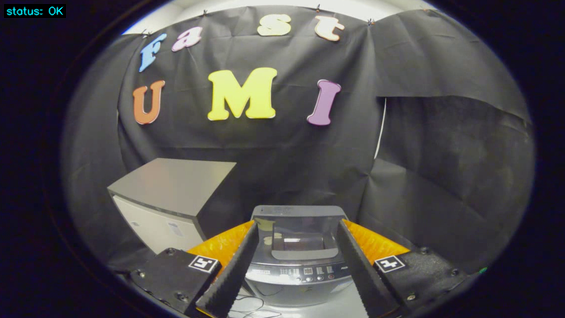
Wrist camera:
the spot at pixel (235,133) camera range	801 mm
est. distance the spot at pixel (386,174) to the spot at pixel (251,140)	752 mm
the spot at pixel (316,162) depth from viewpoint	877 mm
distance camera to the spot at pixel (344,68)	683 mm
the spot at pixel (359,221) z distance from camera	885 mm
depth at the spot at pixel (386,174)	753 mm
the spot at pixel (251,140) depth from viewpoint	818 mm
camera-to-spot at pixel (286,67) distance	681 mm
